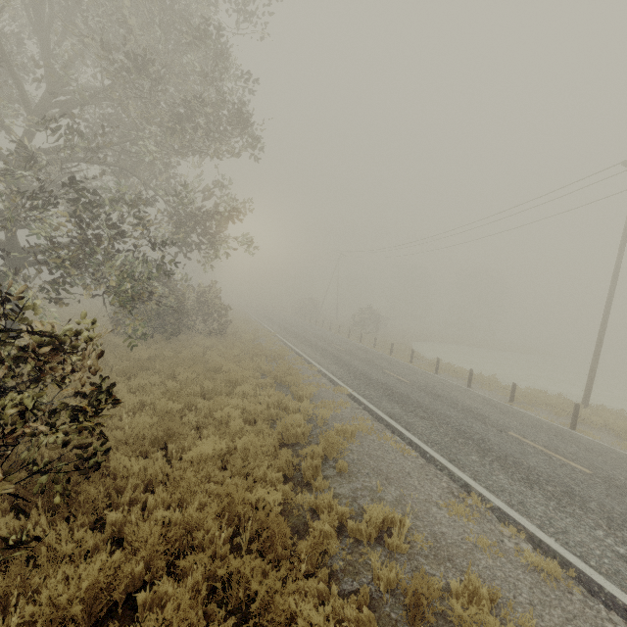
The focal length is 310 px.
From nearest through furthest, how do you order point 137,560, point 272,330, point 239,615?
point 239,615
point 137,560
point 272,330

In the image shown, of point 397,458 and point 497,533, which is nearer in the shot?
point 497,533

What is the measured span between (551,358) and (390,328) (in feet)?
80.5

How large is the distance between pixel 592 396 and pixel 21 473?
1175 inches

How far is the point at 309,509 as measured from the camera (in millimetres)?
5465

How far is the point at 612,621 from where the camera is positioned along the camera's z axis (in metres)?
4.04

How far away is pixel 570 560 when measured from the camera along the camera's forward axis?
4.84 m

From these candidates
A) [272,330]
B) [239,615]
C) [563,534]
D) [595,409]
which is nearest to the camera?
[239,615]

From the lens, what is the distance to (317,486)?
5.93m

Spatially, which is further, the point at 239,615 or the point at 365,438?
the point at 365,438

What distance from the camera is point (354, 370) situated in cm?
1574

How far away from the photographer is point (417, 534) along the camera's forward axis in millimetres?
5004

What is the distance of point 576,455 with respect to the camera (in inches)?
347

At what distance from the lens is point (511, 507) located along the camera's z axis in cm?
598

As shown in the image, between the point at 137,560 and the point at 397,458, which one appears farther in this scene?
the point at 397,458

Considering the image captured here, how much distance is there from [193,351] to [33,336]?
12084 mm

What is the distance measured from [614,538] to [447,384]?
10.6 m

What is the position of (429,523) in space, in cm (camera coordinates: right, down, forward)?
(202, 365, 544)

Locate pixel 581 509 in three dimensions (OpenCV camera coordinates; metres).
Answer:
(5.23, 3.84, 6.12)

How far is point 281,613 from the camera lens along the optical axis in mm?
3320
